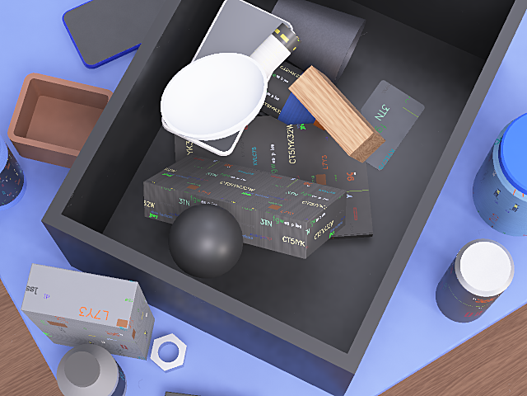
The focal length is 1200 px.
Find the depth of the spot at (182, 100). 44.2 inches.
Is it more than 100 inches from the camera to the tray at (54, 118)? No.
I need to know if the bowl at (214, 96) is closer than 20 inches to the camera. No.
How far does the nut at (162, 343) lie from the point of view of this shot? 45.7 inches.
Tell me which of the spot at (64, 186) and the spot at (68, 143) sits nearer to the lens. The spot at (64, 186).
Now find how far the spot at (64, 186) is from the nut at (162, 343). 8.1 inches.
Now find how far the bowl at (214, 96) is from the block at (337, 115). 4.6 inches.
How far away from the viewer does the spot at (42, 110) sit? 48.9 inches.
